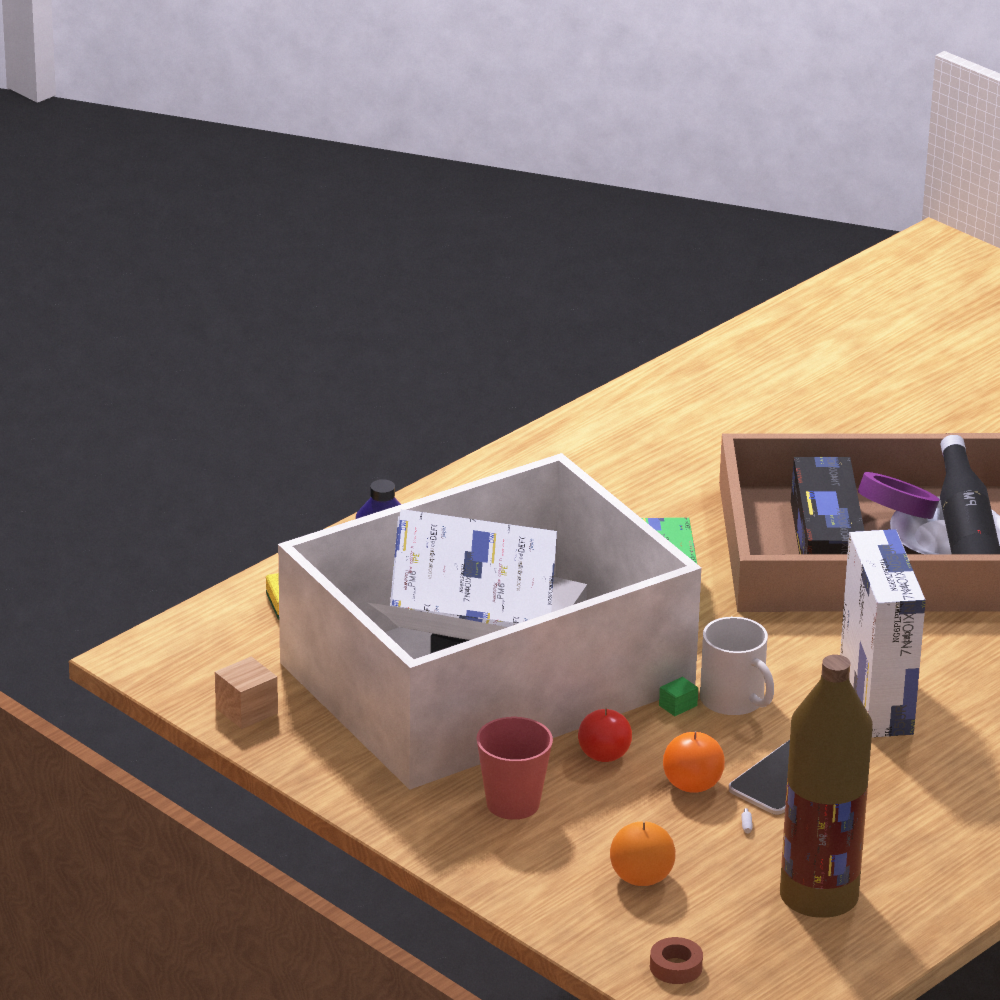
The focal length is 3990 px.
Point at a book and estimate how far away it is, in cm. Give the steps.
Pixel: (472, 568)
Endpoints: (394, 559), (552, 582)
Apparent size = √((552 − 394)² + (582 − 559)²) = 160 px
Physical size ≈ 18.9 cm
Distance from the camera = focal length × physical size ÷ apparent size = 3990 × 18.9 ÷ 160 = 471.3 cm
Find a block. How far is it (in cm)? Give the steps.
Pixel: (678, 696)
Endpoints: (659, 705), (697, 687)
Apparent size = √((697 − 659)² + (705 − 687)²) = 42 px
Physical size ≈ 5.0 cm
Distance from the camera = focal length × physical size ÷ apparent size = 3990 × 5.0 ÷ 42 = 475.0 cm
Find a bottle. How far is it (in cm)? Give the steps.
Pixel: (966, 504)
Endpoints: (941, 501), (986, 491)
Apparent size = √((986 − 941)² + (501 − 491)²) = 46 px
Physical size ≈ 5.7 cm
Distance from the camera = focal length × physical size ÷ apparent size = 3990 × 5.7 ÷ 46 = 494.4 cm
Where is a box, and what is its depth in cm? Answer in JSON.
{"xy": [824, 505], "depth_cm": 498.3}
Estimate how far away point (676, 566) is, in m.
4.70
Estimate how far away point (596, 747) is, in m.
4.60
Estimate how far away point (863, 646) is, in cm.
466.9
